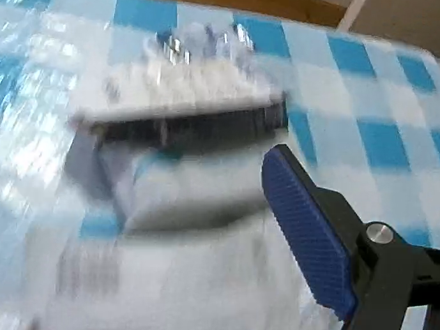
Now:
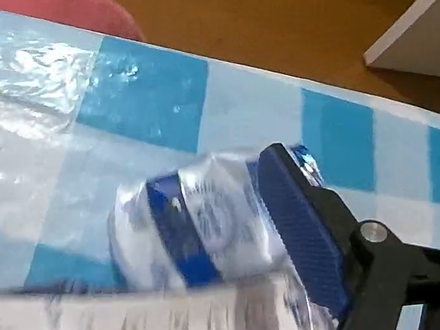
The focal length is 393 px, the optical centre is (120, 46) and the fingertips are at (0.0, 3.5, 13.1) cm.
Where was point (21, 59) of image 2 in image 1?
[77, 32]
